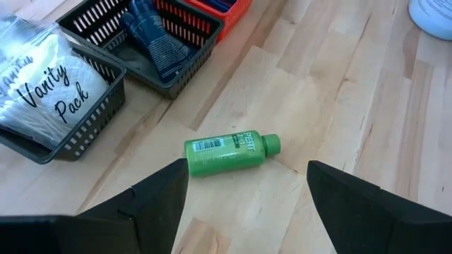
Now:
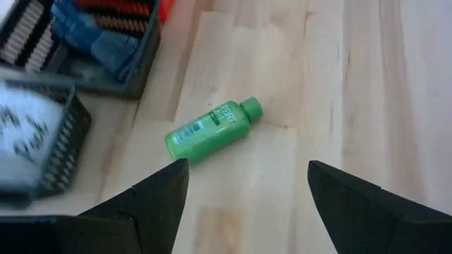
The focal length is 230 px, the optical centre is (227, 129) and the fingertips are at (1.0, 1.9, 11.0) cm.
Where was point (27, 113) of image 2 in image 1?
[77, 79]
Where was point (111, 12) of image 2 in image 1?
[177, 20]
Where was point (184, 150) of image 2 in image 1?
[199, 160]
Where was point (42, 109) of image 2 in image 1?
[90, 80]
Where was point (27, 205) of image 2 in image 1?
[47, 162]
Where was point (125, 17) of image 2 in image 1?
[186, 28]
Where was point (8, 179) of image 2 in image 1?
[38, 131]
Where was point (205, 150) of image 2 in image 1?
[218, 167]
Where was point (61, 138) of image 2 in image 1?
[96, 110]
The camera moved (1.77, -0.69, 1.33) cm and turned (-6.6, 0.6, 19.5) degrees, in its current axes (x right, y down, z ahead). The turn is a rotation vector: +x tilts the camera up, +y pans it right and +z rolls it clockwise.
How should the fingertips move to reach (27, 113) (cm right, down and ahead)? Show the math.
Same point in image 1: (77, 79)
Lens distortion: small
Without the rotation = (77, 79) rotated by (6.6, -0.6, -19.5) degrees = (58, 106)
Disparity in x = 58 - 27 = 31 px
Pixels from centre = 58 - 227 = -169 px
Depth = (focal length · move right - pixels from centre · move ahead) / disparity = (230 · 1.77 - (-169) · 1.33) / 31 = (407.1 - (-224.77)) / 31 = 631.87 / 31 = 20.4 cm
Right of the camera ≈ -18.1 cm
Down from the camera ≈ -1.4 cm
Offset = (right, down, depth) - fingertips = (-18.1, -1.4, 20.4) - (1.0, 1.9, 11.0) = (-19.1, -3.3, 9.4) cm
If I closed now, would that point be between the fingertips? no
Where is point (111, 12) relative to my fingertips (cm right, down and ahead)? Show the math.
Same point in image 1: (177, 20)
Lens distortion: small
Without the rotation = (177, 20) rotated by (6.6, -0.6, -19.5) degrees = (131, 11)
Disparity in x = 131 - 111 = 20 px
Pixels from centre = 131 - 227 = -96 px
Depth = (focal length · move right - pixels from centre · move ahead) / disparity = (230 · 1.77 - (-96) · 1.33) / 20 = (407.1 - (-127.68)) / 20 = 534.78 / 20 = 26.7 cm
Right of the camera ≈ -13.7 cm
Down from the camera ≈ -13.7 cm
Offset = (right, down, depth) - fingertips = (-13.7, -13.7, 26.7) - (1.0, 1.9, 11.0) = (-14.7, -15.6, 15.7) cm
If I closed now, would that point be between the fingertips? no
